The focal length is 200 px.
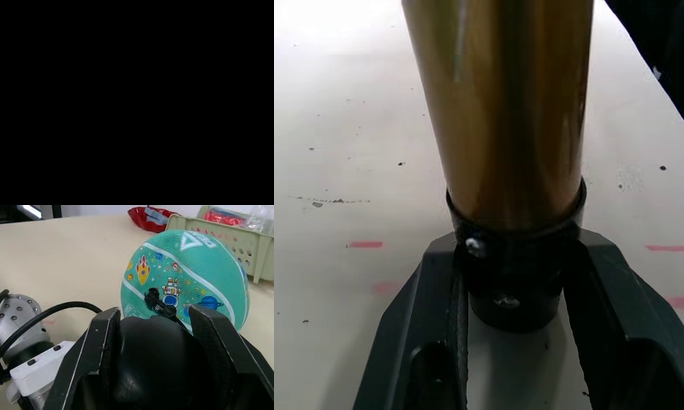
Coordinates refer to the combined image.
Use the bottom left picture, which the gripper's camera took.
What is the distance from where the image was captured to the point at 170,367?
67mm

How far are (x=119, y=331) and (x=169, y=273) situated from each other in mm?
175

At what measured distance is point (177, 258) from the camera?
0.234 metres

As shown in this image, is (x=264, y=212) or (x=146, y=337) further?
(x=264, y=212)

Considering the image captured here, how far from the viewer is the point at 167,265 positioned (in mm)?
241

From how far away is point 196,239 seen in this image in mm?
233

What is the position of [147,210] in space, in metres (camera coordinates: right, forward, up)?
(0.041, 0.779, 0.391)

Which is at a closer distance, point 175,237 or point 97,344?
point 97,344

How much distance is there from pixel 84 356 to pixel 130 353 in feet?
0.053

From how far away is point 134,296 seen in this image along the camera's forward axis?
26.0 cm

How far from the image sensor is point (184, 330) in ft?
0.276

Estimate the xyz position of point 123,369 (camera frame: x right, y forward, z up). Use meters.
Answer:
(-0.004, 0.066, -0.020)

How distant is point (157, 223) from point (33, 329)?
602 millimetres

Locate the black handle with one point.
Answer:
(147, 368)

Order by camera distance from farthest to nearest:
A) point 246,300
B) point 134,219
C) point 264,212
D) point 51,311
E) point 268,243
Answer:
point 134,219
point 264,212
point 268,243
point 246,300
point 51,311

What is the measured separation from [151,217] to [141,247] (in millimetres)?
547

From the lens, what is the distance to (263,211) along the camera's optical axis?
52.3cm

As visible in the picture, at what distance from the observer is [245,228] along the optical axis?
498 millimetres
